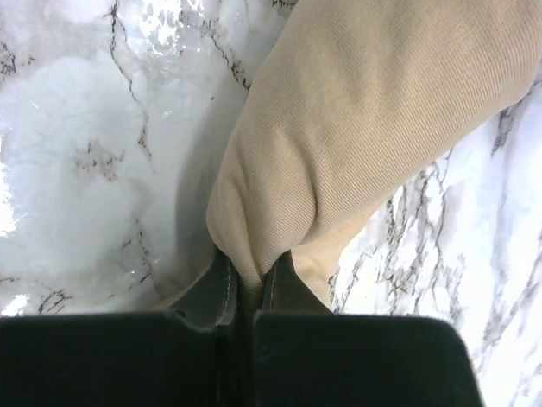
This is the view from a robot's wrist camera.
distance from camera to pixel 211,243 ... 15.7 centimetres
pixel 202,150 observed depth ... 14.1 centimetres
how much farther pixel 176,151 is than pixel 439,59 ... 3.6 centimetres
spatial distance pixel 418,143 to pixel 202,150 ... 8.3 centimetres
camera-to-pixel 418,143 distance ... 10.8 centimetres
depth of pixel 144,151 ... 13.2 centimetres
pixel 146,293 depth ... 15.2 centimetres
